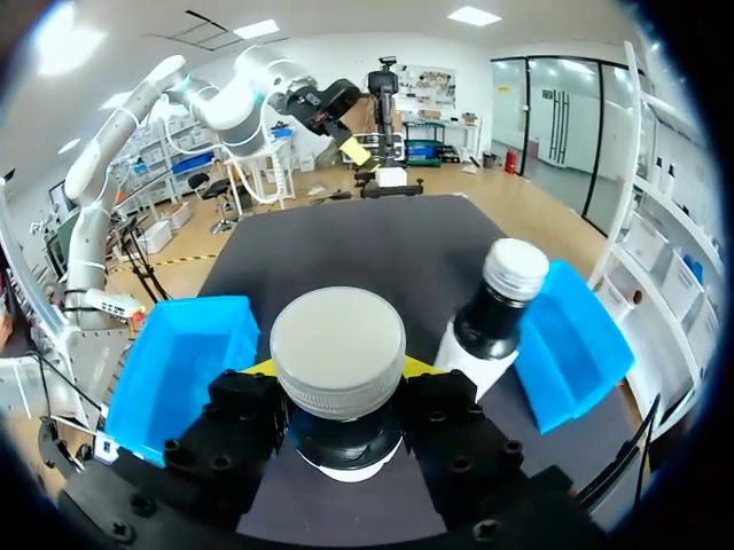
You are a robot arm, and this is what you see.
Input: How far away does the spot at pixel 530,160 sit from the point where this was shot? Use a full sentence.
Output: Measured from the camera, the spot at pixel 530,160 is 304.1 cm away.
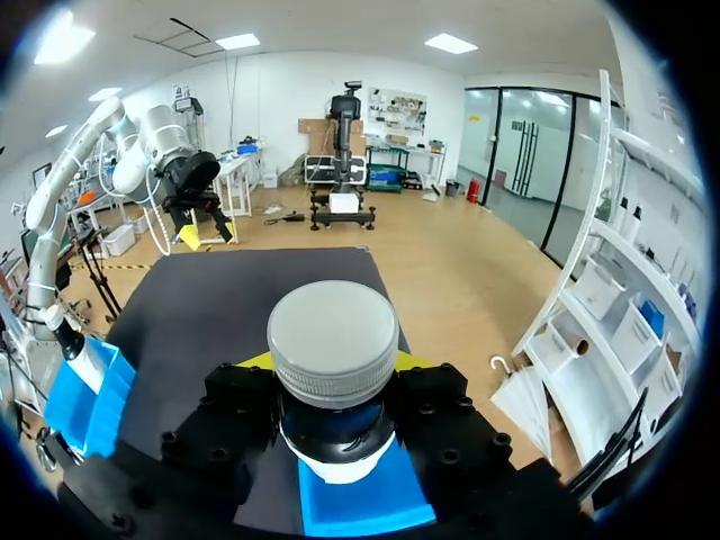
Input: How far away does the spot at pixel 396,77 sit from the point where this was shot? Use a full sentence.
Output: Measured from the camera, the spot at pixel 396,77 is 322.1 cm away.
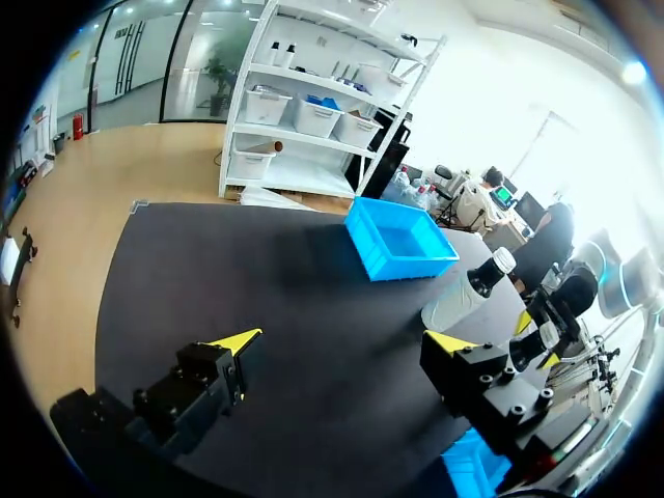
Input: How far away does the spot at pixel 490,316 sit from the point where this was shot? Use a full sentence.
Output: Measured from the camera, the spot at pixel 490,316 is 48.9 cm away.
